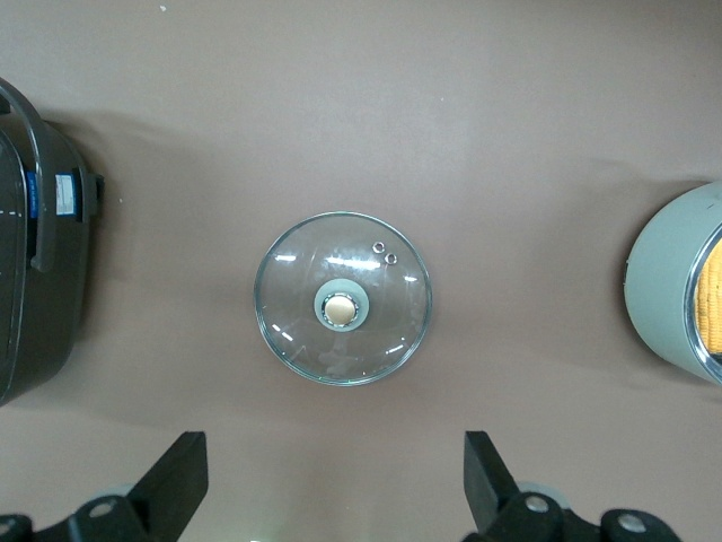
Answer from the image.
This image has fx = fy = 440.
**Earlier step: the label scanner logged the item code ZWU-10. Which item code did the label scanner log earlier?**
ZWU-10

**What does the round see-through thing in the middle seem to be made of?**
It seems to be made of clear glass.

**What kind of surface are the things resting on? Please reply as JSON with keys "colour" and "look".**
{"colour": "greyish beige", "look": "plain and smooth"}

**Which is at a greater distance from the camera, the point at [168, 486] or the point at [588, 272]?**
The point at [588, 272].

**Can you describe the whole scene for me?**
A round transparent lid with a knob lies in the middle of a plain surface. A dark case-like object with a handle is partly visible on the left, and a pale blue-green container with something yellow inside is partly visible on the right. Two black gripper fingers reach in from the bottom edge.

